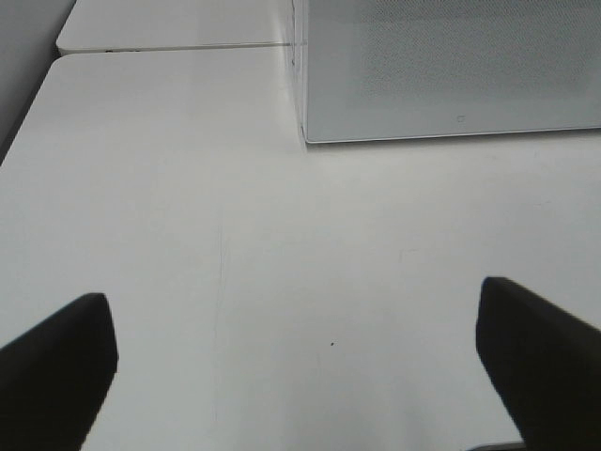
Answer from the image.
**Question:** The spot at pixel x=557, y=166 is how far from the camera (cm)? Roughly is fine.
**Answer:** 52 cm.

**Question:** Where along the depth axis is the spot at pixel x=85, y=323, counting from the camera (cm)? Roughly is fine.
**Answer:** 11 cm.

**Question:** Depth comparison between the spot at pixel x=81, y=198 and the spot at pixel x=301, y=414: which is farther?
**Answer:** The spot at pixel x=81, y=198.

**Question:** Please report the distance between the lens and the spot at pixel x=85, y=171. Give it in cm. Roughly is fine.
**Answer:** 53 cm.

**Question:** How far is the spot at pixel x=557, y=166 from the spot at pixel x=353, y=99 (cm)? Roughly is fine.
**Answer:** 24 cm.

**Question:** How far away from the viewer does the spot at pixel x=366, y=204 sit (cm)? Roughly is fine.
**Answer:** 49 cm.

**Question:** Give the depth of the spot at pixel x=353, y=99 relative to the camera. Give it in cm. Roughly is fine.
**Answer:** 49 cm.

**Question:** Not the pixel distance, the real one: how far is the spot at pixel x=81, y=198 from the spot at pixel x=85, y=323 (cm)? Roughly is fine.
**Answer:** 43 cm.

